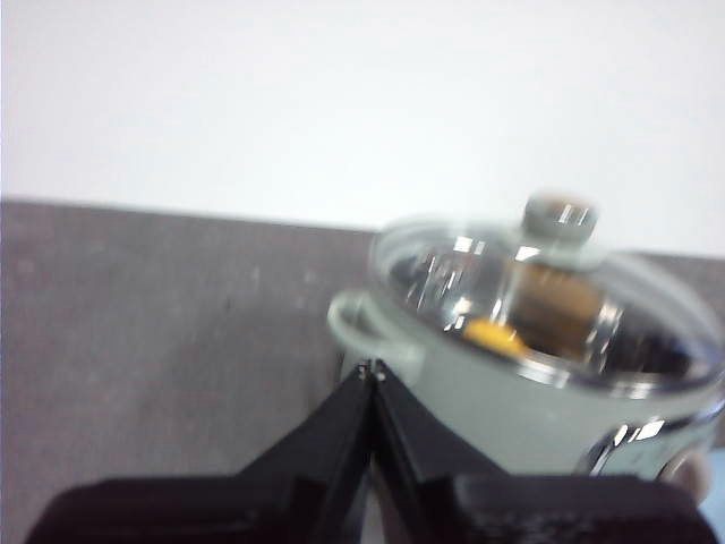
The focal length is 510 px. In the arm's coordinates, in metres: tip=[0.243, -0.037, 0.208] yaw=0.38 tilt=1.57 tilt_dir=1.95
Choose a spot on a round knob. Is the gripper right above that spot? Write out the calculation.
Round knob: pixel (560, 214)
Spot straight below the gripper: below the picture
Offset right in the picture ≈ 0.120 m
Offset up in the picture ≈ 0.205 m
Picture right, in the arm's axes = (cos(yaw), sin(yaw)) = (cos(0.38), sin(0.38)) = (0.929, 0.371)
Picture up, in the arm's axes = (-sin(yaw), cos(yaw)) = (-0.371, 0.929)
Move = offset right · picture right + offset up · picture up = 0.120 · (0.929, 0.371) + 0.205 · (-0.371, 0.929) = (0.035, 0.235) m
Goal = tip + move = (0.243, -0.037) + (0.035, 0.235) = (0.278, 0.198) m
Distance to move = √(0.035² + 0.235²) = 0.238 m
Lined up (within 0.02 m)? 0.238 ≥ 0.02, so no
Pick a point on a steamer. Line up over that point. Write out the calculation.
Steamer: pixel (534, 407)
Spot straight below the gripper: below the picture
Offset right in the picture ≈ 0.094 m
Offset up in the picture ≈ 0.106 m
Picture right, in the arm's axes = (cos(yaw), sin(yaw)) = (cos(0.38), sin(0.38)) = (0.929, 0.371)
Picture up, in the arm's axes = (-sin(yaw), cos(yaw)) = (-0.371, 0.929)
Move = offset right · picture right + offset up · picture up = 0.094 · (0.929, 0.371) + 0.106 · (-0.371, 0.929) = (0.048, 0.133) m
Goal = tip + move = (0.243, -0.037) + (0.048, 0.133) = (0.291, 0.096) m
Distance to move = √(0.048² + 0.133²) = 0.141 m
Lined up to begin with (within 0.02 m)? 0.141 ≥ 0.02, so no
